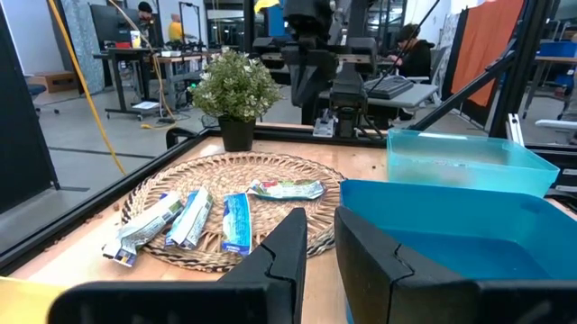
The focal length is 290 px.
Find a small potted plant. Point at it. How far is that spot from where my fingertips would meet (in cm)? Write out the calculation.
Where the fingertips would meet: pixel (318, 216), depth ≈ 11.0 cm
Small potted plant: pixel (235, 94), depth ≈ 59.0 cm
Forward = object depth − fingertip depth = 59.0 − 11.0 = 48.0 cm
Right of the fingertips ≈ -12.2 cm
Down from the fingertips ≈ -16.3 cm
Distance = √(forward² + right² + down²) = √(48.0² + (-12.2)² + (-16.3)²) = 52.1 cm
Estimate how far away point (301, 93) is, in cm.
40.3
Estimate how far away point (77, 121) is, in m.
4.006
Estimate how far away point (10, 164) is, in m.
1.966
